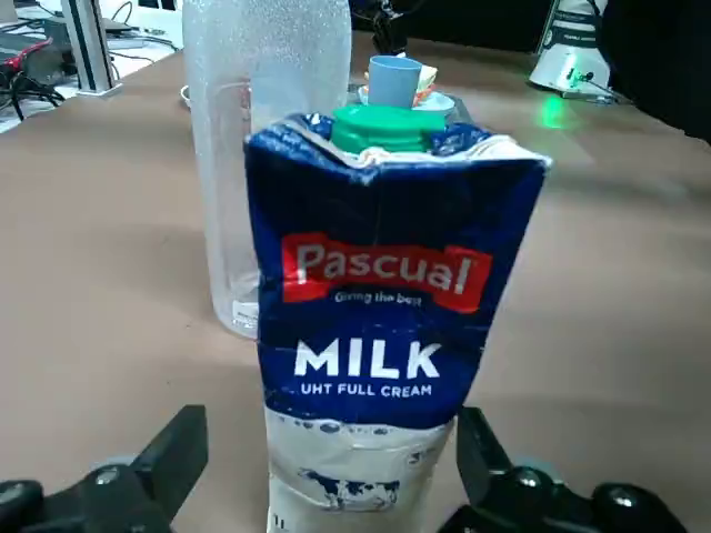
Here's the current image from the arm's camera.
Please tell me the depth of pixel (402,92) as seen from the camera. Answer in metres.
around 0.632 metres
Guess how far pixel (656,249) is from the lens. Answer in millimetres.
around 493 millimetres
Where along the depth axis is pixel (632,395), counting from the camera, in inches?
around 12.2 inches
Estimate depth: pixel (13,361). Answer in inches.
around 10.9 inches
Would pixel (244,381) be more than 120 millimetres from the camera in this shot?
yes
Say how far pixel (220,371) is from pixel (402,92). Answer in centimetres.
around 50.3 centimetres
